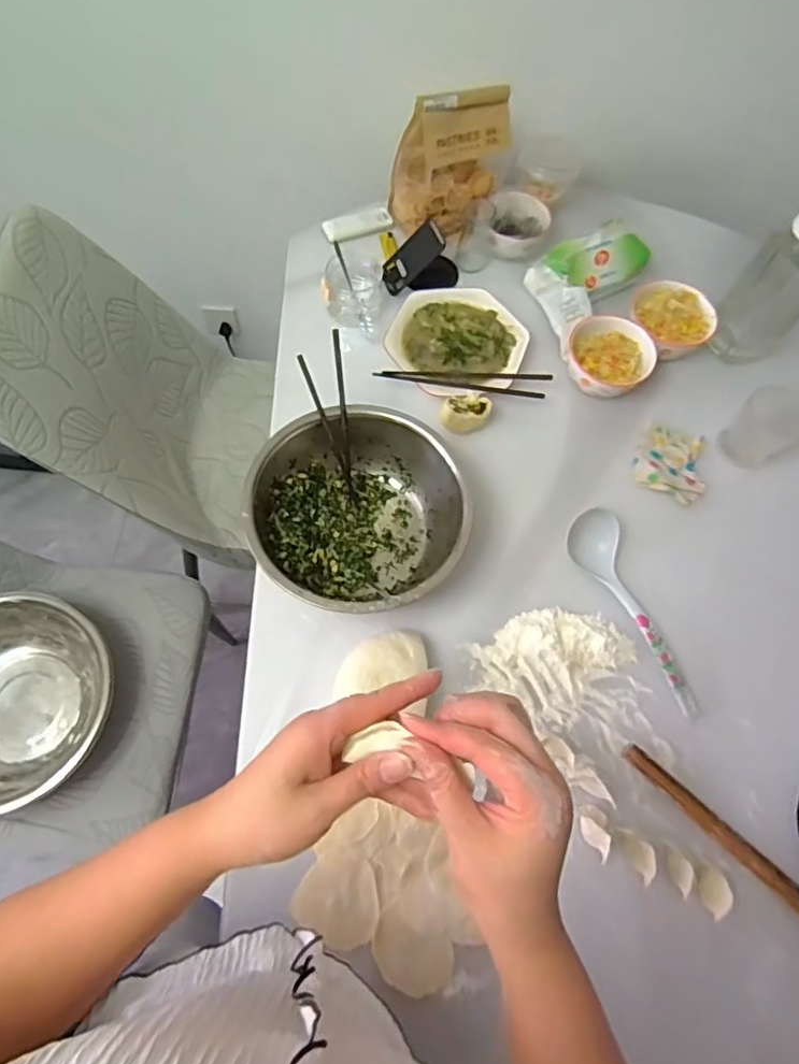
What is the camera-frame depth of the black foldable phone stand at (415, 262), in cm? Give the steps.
Edges: (386, 290), (453, 261)
Physical span across the line of sight ≈ 11.5 cm
Span in the image = √((453 − 386)² + (290 − 261)²) = 73 px
Focal length ≈ 610 px
Distance = focal length × physical span / span in the image = 610 × 11.5 / 73 = 96.1 cm
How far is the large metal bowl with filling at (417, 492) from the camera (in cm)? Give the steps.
Edges: (246, 509), (470, 509)
Physical span across the line of sight ≈ 27.7 cm
Span in the image = 470 − 246 = 224 px
Distance = focal length × physical span / span in the image = 610 × 27.7 / 224 = 75.4 cm
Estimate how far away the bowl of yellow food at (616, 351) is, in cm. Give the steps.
Edges: (564, 356), (658, 356)
Physical span across the line of sight ≈ 13.6 cm
Span in the image = 658 − 564 = 94 px
Distance = focal length × physical span / span in the image = 610 × 13.6 / 94 = 88.3 cm
